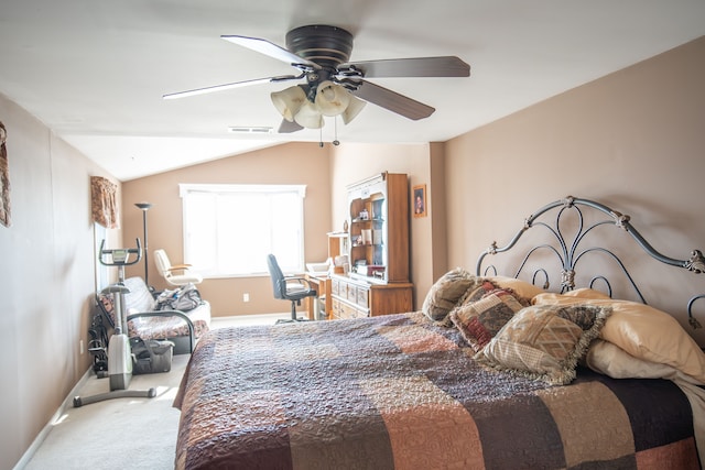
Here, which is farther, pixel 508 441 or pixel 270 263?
pixel 270 263

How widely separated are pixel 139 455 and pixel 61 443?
0.62 m

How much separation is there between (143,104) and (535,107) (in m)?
2.60

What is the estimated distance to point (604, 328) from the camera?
1852mm

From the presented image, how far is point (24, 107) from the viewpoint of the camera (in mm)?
2844

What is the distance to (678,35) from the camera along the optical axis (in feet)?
6.38

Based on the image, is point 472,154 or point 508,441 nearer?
point 508,441

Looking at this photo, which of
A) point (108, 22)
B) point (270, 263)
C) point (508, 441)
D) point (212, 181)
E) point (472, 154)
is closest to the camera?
point (508, 441)

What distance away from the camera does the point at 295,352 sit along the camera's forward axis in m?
2.26

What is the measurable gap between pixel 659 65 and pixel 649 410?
162cm

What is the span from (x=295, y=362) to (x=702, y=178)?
6.69 ft

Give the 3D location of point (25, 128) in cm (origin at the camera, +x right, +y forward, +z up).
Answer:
(-215, 289, 70)

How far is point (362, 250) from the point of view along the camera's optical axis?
5.32 metres

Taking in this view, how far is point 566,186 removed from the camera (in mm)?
2736

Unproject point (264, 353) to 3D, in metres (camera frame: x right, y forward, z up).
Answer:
(-0.45, 2.24, -0.61)

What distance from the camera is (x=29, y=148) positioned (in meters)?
2.93

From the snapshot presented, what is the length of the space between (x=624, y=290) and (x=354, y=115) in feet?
5.65

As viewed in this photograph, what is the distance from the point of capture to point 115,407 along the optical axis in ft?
11.2

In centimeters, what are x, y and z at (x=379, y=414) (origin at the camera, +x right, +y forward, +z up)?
(9, 149, -61)

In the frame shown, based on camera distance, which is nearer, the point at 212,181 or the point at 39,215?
the point at 39,215

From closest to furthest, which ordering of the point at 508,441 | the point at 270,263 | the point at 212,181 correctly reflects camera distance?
the point at 508,441 → the point at 270,263 → the point at 212,181

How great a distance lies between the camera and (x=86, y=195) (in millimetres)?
4344

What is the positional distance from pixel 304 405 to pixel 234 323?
17.6 ft
